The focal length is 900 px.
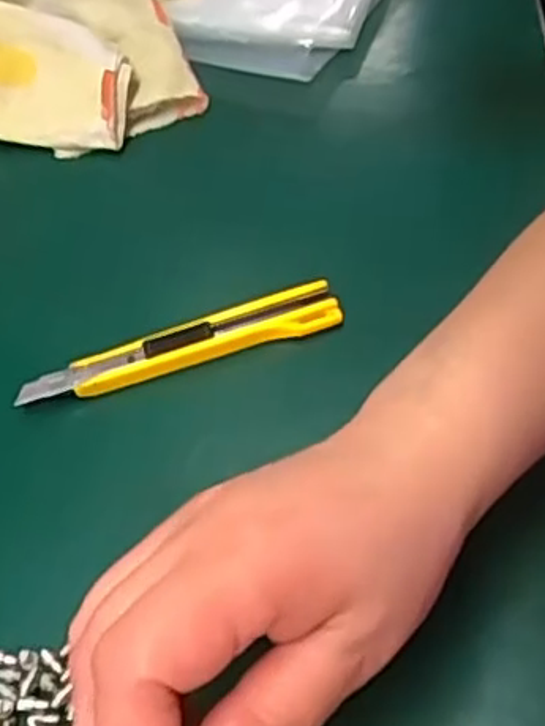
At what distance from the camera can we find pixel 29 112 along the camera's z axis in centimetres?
49.3

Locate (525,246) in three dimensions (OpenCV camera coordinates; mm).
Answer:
(98, -45, 344)

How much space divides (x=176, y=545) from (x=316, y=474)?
0.04m

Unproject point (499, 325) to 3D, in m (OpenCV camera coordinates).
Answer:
(0.077, -0.013, 0.301)

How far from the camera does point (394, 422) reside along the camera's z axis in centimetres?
27.3

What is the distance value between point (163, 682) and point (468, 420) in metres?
0.12

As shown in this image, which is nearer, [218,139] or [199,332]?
[199,332]

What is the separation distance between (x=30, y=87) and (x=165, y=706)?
15.19 inches

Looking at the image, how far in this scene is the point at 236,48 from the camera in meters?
0.53

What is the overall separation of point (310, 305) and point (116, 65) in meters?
0.20

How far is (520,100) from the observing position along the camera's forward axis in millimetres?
465

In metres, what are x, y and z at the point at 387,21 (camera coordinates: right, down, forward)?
(0.070, -0.206, 0.530)

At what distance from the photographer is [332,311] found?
15.12 inches

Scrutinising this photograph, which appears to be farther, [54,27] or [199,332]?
[54,27]

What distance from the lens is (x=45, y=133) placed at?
492mm

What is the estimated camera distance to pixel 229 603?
0.21 metres

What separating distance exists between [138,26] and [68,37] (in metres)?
0.04

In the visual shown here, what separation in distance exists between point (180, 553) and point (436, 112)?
332 millimetres

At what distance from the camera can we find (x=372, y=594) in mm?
233

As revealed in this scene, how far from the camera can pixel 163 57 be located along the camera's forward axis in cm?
50.1
